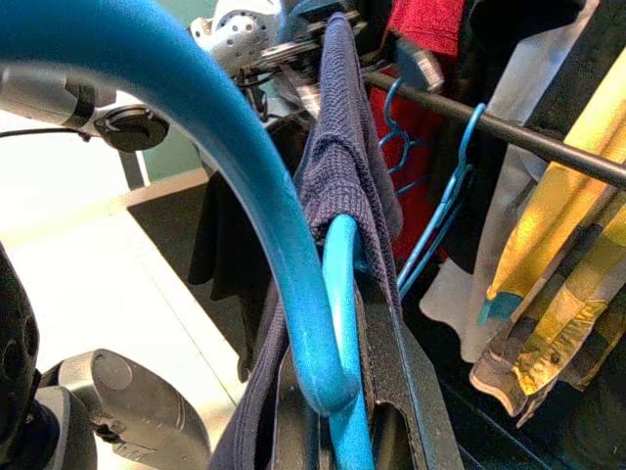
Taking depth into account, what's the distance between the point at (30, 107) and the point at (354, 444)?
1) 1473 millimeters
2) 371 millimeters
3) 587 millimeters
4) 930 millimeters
2
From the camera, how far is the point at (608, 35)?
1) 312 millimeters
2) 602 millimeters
1
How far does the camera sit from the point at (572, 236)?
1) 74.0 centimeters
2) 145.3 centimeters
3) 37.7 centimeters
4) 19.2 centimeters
3
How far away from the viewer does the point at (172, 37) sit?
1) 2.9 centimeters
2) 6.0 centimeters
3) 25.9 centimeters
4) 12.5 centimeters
2
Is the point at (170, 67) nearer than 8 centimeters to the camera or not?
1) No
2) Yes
2
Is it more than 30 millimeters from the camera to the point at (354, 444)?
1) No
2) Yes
2
